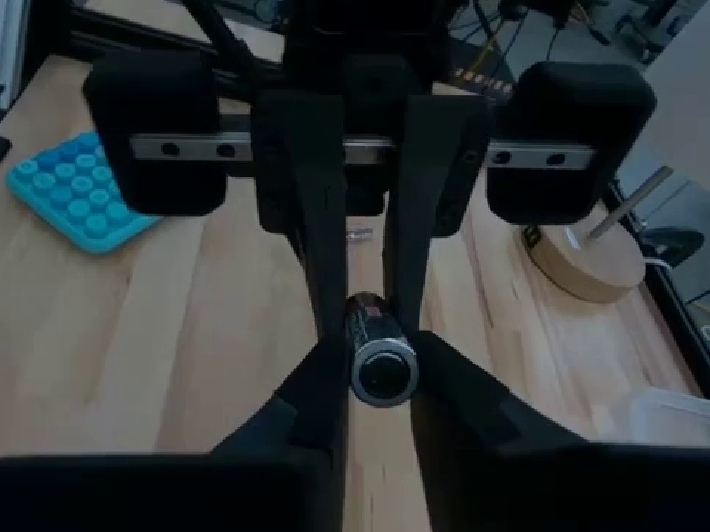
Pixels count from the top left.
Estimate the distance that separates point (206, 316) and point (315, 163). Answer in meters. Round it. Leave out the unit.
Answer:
0.26
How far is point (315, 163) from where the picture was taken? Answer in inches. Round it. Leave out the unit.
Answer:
6
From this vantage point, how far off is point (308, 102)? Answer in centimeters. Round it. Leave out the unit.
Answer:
15
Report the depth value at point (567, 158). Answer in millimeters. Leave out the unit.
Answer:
179
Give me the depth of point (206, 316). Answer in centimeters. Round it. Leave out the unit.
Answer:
37
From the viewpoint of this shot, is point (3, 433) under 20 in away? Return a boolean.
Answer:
true
